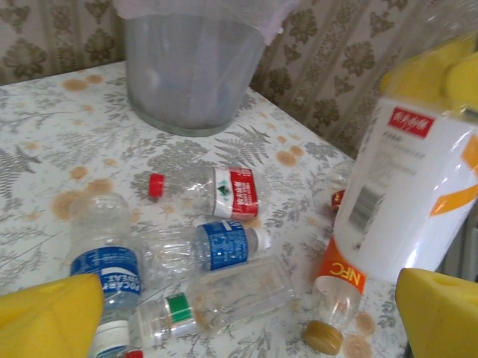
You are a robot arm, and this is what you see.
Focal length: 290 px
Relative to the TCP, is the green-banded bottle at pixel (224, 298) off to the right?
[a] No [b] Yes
a

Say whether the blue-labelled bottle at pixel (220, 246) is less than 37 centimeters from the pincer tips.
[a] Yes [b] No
a

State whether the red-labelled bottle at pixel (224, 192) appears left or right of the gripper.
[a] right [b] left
b

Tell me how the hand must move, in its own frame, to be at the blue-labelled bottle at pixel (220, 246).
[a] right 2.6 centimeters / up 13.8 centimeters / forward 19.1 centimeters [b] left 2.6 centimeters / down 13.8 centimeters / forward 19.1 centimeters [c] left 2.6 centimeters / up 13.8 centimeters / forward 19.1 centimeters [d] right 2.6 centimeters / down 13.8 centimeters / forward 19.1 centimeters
b

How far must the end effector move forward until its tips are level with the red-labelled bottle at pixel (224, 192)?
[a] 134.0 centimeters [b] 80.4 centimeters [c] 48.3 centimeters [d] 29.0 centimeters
d

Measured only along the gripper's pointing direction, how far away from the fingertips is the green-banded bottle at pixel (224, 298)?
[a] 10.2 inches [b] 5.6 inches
b

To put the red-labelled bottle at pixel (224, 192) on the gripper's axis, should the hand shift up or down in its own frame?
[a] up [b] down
b

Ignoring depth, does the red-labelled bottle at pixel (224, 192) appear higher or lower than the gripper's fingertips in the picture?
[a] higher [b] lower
a

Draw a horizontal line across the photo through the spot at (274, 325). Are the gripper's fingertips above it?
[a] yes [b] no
a

